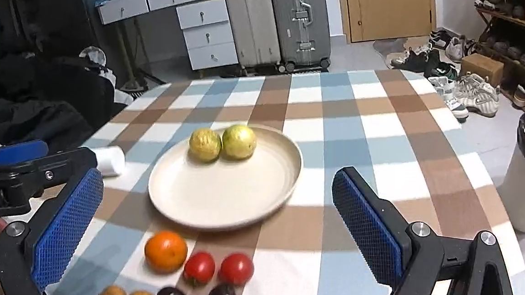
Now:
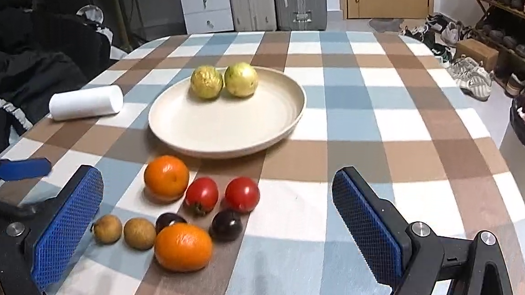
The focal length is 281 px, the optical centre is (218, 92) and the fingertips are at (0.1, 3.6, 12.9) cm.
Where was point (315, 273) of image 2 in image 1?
out of view
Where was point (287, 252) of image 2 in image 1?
out of view
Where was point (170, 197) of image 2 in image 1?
[170, 268]
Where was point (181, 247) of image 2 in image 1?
out of view
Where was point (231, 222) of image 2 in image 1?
out of view
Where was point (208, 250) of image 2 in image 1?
out of view
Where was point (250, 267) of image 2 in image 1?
out of view
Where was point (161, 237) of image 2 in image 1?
out of view
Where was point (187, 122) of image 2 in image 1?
[186, 187]
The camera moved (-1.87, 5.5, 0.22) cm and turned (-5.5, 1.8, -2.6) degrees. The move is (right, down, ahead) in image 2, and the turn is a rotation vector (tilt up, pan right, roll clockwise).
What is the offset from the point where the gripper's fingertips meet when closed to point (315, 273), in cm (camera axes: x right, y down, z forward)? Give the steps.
Match in image 1: out of view, so can't triangulate
Estimated depth ≈ 18.0 cm
Right of the camera ≈ 7.7 cm
Down from the camera ≈ 14.5 cm
From the fingertips = (right, down, depth) - fingertips = (7.7, 14.5, 18.0) - (0.1, 3.6, 12.9) = (7.6, 10.9, 5.1) cm
Is that point where the fingertips would close? no
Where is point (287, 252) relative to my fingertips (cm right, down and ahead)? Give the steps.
Match in image 1: out of view, so can't triangulate
Estimated depth ≈ 20.4 cm
Right of the camera ≈ 5.9 cm
Down from the camera ≈ 13.5 cm
From the fingertips = (right, down, depth) - fingertips = (5.9, 13.5, 20.4) - (0.1, 3.6, 12.9) = (5.8, 9.9, 7.5) cm
Is that point where the fingertips would close? no
